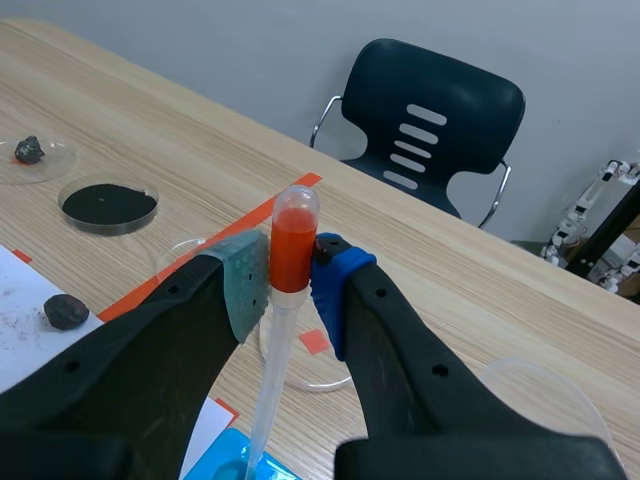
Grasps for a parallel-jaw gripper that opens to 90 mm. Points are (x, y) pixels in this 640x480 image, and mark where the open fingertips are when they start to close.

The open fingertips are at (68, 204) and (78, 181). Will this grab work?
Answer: No

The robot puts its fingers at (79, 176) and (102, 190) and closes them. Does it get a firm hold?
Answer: Yes

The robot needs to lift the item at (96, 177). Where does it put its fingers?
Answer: [[58, 185], [97, 194]]

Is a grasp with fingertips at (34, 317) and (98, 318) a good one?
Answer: Yes

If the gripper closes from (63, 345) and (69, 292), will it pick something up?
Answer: Yes

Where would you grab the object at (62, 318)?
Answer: [[34, 316], [99, 318]]

